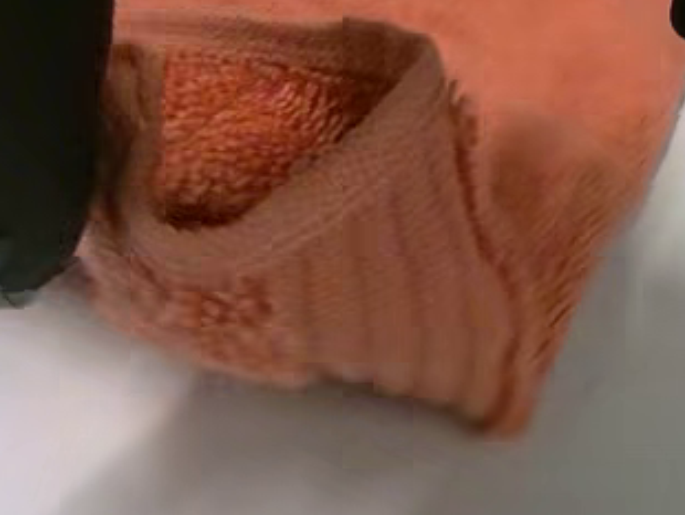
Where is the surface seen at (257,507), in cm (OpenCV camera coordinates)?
(-1.4, 4.1, 15.0)

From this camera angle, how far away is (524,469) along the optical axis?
0.518ft

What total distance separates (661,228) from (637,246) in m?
0.01

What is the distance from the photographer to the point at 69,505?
15.0 centimetres

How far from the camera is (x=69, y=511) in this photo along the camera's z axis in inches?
5.87

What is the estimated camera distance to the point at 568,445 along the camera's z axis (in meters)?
0.16

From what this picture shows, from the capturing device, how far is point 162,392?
0.17 m

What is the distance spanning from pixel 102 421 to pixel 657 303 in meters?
0.12

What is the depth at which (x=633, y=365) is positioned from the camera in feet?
0.59

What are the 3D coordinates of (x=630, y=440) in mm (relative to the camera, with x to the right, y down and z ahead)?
(55, 36, 164)

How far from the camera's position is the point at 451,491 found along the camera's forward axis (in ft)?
0.51

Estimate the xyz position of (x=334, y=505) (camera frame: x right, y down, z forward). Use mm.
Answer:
(-1, 42, 151)

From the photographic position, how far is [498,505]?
15.2cm

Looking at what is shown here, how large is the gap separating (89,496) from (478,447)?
6.7 cm

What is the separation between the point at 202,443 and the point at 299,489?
0.066 ft

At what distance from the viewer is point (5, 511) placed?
149mm
